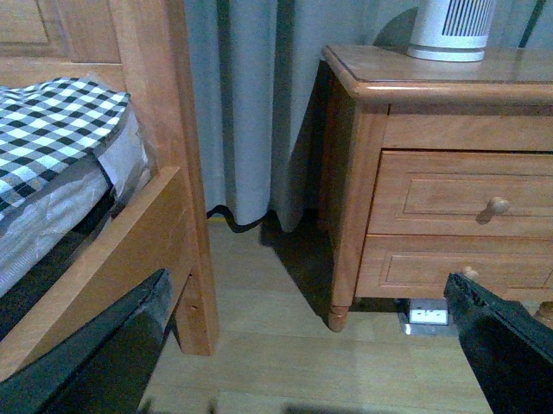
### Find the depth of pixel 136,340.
8.2 centimeters

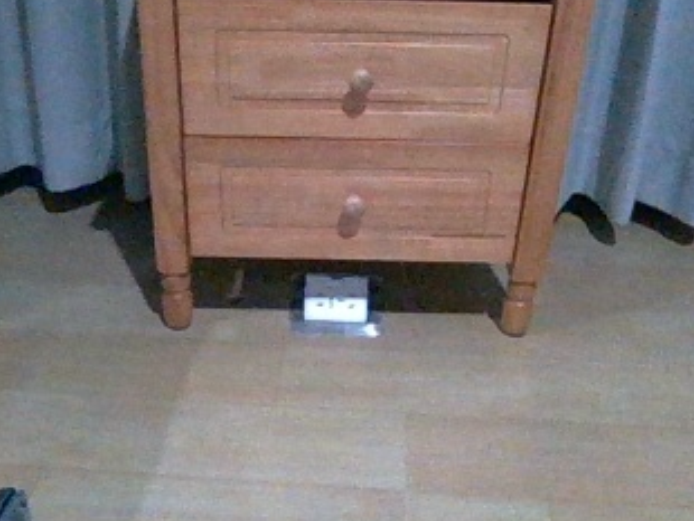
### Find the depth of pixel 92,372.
102.5 centimeters

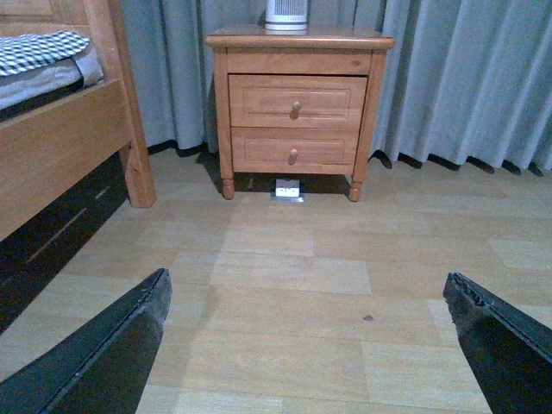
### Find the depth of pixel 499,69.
110.5 centimeters

